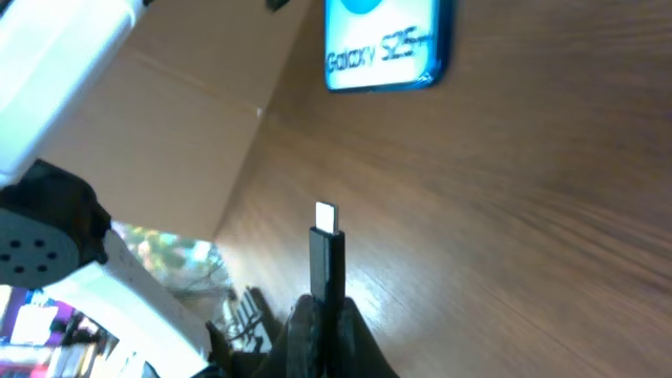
**The surface at (218, 315) and the surface at (189, 339): which is further from the camera?
[A] the surface at (218, 315)
[B] the surface at (189, 339)**
A

**Find the depth of the surface at (182, 75).
[A] 17 inches
[B] 60 inches
[C] 113 inches
[D] 32 inches**
D

**distance from camera to the surface at (526, 66)?
[A] 6 inches
[B] 3 inches
[C] 14 inches**
C

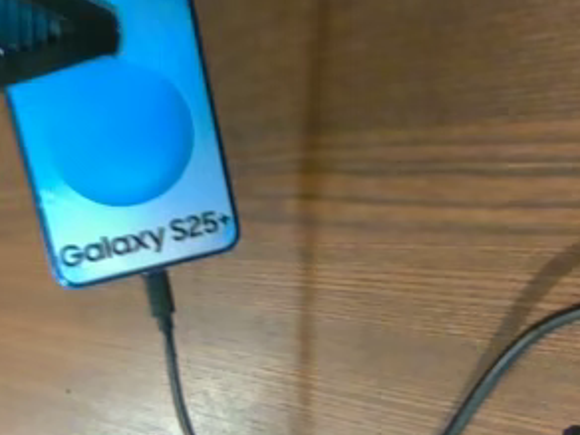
**The surface at (515, 147) and the surface at (380, 344): which is further from the camera?
[A] the surface at (380, 344)
[B] the surface at (515, 147)**
A

**Find the depth of the surface at (86, 18).
[A] 13 inches
[B] 9 inches
[C] 29 inches
[D] 19 inches**
B

**distance from camera to the surface at (126, 54)?
[A] 16 inches
[B] 9 inches**
B

